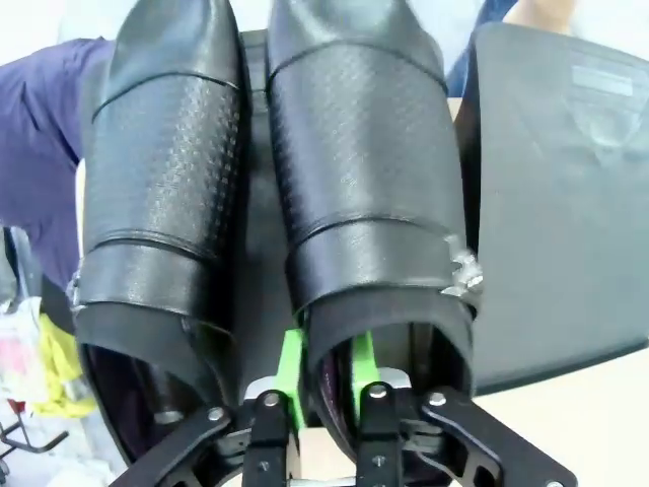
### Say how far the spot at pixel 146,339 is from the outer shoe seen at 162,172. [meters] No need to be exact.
Approx. 0.07 m

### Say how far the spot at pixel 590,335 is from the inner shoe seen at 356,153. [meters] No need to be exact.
Approx. 0.25 m

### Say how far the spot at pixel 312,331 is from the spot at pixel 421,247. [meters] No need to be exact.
Approx. 0.05 m

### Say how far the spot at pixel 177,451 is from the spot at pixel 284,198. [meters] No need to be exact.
Approx. 0.10 m

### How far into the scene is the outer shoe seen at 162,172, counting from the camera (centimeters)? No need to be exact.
Approx. 14 cm

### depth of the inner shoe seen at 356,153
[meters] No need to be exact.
Approx. 0.13 m

